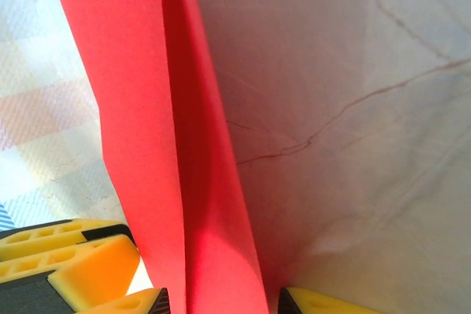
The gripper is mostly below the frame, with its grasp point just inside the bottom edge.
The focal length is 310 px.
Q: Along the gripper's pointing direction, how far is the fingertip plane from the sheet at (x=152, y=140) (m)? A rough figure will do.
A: 0.03 m.
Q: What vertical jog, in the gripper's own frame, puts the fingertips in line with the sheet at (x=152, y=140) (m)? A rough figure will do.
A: 0.04 m up.
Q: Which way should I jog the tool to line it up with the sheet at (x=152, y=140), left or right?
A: Left.
